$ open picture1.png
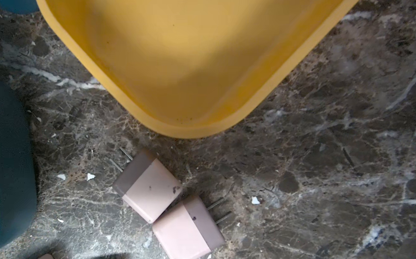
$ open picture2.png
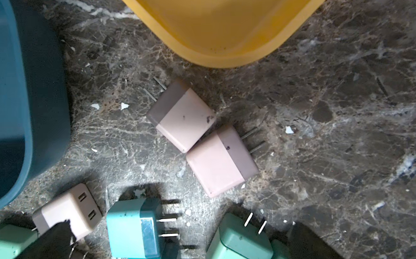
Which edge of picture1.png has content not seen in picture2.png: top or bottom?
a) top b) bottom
a

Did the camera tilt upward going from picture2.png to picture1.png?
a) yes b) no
a

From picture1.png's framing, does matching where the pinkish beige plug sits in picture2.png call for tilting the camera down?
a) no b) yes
b

